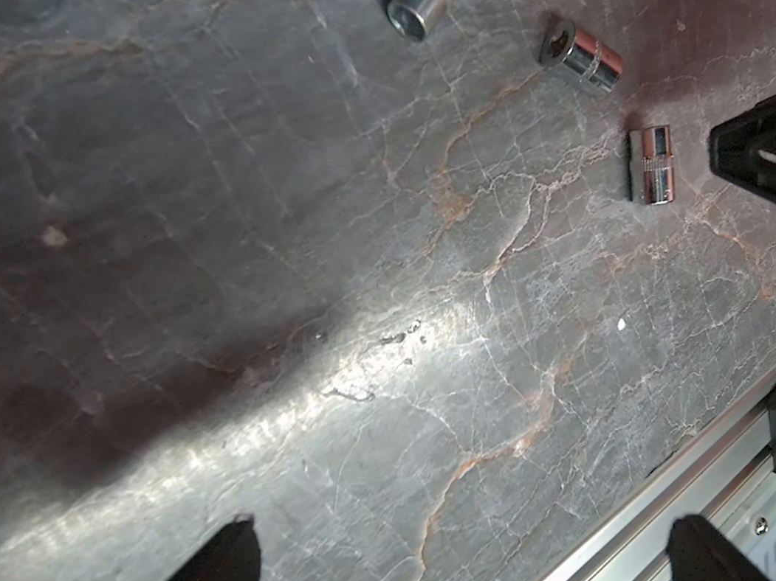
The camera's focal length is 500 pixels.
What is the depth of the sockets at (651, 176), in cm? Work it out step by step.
Actual size ≈ 3.0 cm
Opposite edges: (649, 127), (653, 204)
Size in pixels = √((653 - 649)² + (204 - 127)²) = 77 px
Depth = focal length · actual size / size in pixels = 500 · 3.0 / 77 = 19.5 cm
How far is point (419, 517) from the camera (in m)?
0.174
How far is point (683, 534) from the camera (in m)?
0.089
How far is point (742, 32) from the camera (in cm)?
24.4
